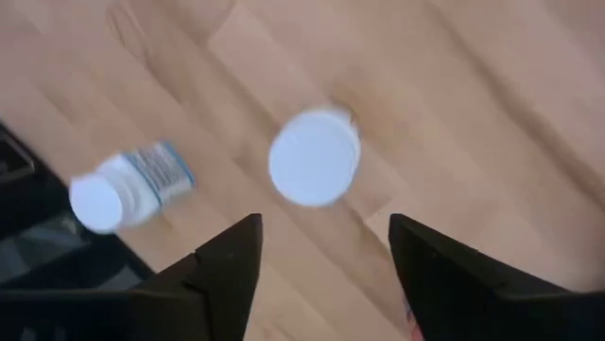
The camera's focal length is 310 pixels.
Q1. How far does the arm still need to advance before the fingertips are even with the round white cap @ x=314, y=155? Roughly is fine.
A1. About 4 cm.

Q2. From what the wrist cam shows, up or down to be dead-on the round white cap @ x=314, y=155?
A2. Up.

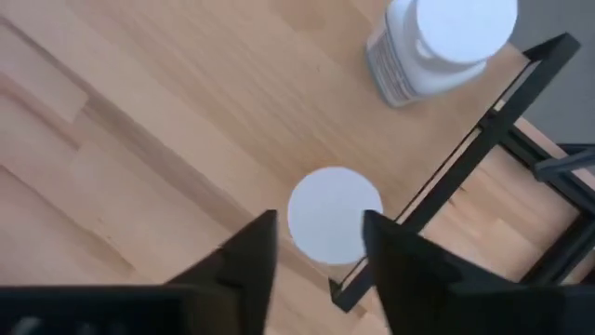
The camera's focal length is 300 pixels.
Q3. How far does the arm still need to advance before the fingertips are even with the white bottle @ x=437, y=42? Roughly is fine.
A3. About 3 cm.

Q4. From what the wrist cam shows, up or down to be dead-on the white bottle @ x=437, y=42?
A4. Up.

